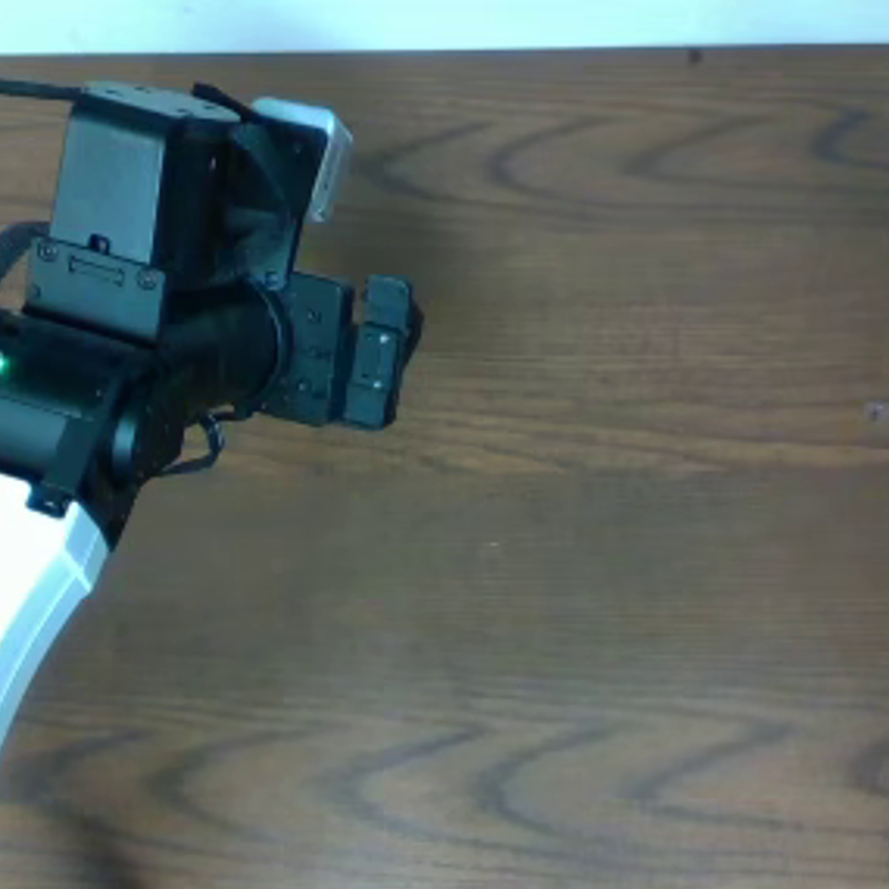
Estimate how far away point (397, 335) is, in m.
0.613
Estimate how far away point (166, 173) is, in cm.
48.7
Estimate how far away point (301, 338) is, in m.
0.609
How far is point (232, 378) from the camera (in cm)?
57.6
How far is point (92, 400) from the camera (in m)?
0.453
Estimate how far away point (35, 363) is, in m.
0.459
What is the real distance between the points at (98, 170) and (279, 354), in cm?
14.0
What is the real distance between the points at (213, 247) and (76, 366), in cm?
9.2
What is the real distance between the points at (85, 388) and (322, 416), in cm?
17.4
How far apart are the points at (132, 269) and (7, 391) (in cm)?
6.8
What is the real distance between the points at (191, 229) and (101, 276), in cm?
3.8
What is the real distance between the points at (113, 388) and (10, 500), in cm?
4.8
